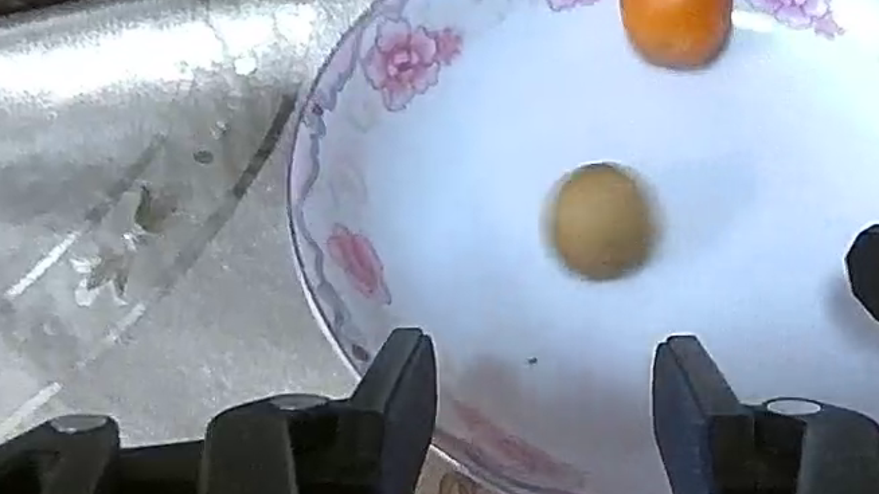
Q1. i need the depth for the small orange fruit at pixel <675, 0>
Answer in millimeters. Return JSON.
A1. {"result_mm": 264}

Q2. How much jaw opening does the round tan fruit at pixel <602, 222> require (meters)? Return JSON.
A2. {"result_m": 0.03}

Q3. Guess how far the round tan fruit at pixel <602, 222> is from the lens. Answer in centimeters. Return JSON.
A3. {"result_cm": 23}

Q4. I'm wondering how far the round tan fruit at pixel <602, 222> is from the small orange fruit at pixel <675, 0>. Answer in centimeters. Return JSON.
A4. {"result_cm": 7}

